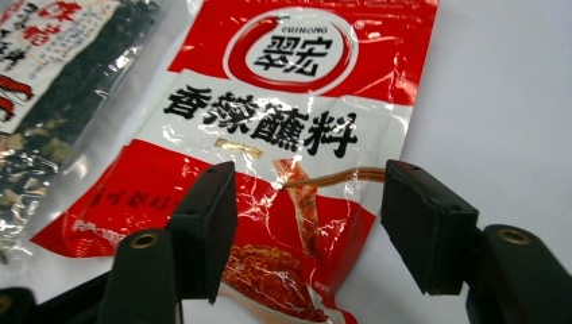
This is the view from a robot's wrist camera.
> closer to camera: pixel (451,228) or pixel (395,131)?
pixel (451,228)
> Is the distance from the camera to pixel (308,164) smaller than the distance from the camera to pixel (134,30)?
yes
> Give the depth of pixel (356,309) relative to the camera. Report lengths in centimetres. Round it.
12 cm
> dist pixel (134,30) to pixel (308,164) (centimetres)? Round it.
16 cm
